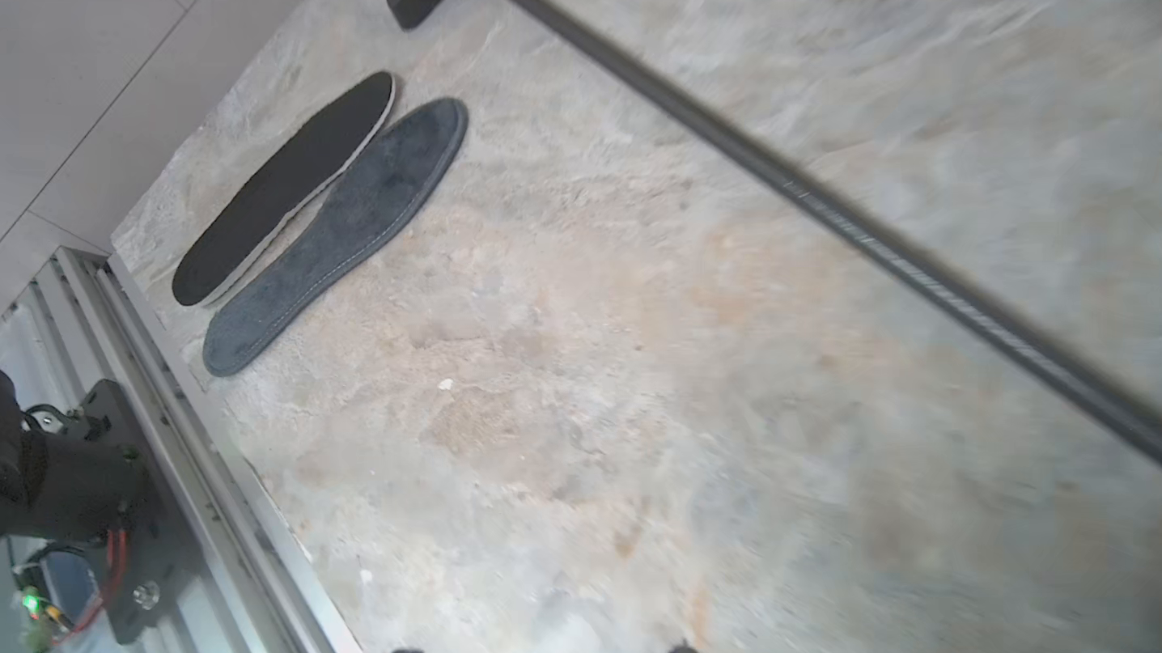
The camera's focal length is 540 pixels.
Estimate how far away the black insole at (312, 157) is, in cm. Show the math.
Physical size ≈ 24.7 cm
Opposite edges: (174, 297), (391, 77)
Apparent size = √((391 - 174)² + (297 - 77)²) = 309 px
Distance from the camera = focal length · physical size / apparent size = 540 · 24.7 / 309 = 43.2 cm
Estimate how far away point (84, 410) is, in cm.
44.4
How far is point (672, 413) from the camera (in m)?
0.277
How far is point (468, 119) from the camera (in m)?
0.405
